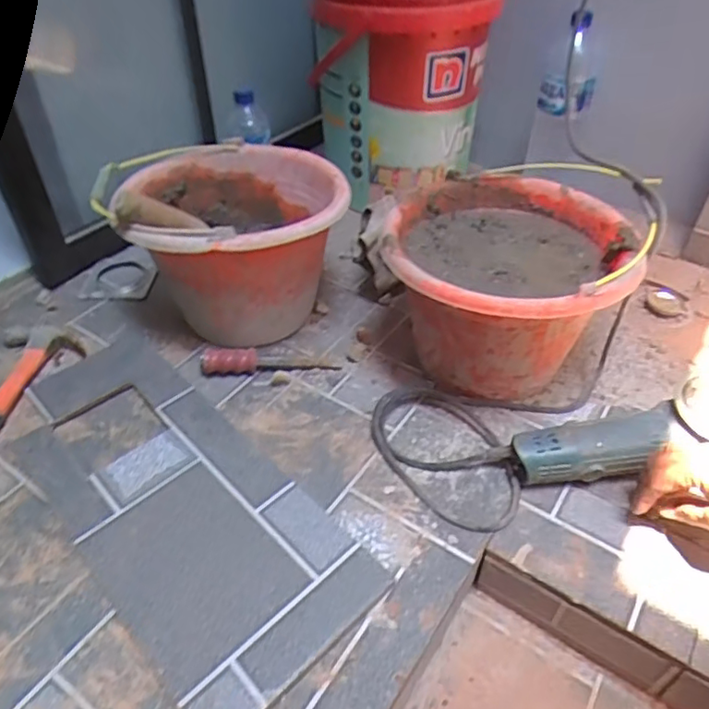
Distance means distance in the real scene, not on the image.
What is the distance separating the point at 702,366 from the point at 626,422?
262 mm

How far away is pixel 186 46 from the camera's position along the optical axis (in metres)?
0.969

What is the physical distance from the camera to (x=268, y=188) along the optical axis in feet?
2.848

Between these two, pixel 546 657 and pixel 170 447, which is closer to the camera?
pixel 546 657

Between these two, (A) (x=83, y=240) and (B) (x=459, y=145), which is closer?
(A) (x=83, y=240)

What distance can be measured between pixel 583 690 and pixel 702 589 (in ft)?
0.495

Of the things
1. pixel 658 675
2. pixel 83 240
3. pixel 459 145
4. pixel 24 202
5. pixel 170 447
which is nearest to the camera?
pixel 658 675

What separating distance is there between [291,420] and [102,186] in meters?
0.373

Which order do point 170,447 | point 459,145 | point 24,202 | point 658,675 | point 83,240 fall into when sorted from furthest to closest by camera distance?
point 459,145 > point 83,240 > point 24,202 > point 170,447 > point 658,675

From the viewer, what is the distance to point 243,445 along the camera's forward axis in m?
0.670

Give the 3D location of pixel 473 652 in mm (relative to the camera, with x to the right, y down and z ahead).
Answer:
(121, 303, 592)

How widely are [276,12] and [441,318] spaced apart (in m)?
0.722

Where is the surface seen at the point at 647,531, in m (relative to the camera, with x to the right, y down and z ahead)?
(0.302, 0.182, 0.598)

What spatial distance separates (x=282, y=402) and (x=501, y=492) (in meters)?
0.286

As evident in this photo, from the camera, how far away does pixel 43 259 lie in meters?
0.900

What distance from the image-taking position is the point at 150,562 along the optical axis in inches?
22.35

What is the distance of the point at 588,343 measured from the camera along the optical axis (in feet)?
2.664

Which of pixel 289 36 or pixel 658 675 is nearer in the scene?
pixel 658 675

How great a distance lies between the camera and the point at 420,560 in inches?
22.77

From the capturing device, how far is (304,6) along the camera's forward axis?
37.94 inches

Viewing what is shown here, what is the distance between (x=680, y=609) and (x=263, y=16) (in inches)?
42.87

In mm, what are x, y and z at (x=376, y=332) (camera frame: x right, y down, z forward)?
(31, -31, 823)

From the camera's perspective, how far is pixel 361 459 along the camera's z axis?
66.3cm
